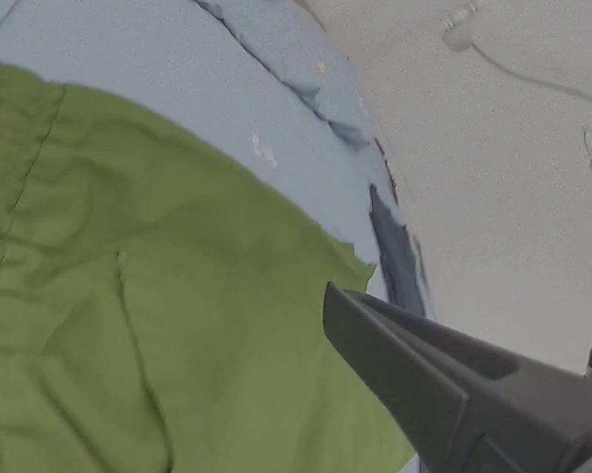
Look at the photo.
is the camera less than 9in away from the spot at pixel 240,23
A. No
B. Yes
A

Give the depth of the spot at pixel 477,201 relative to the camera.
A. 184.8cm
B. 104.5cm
B

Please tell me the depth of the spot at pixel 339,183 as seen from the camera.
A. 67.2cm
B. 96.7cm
A

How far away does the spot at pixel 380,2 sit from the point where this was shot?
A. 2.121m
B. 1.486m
B

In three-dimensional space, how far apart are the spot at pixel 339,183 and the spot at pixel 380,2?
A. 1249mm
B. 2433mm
A

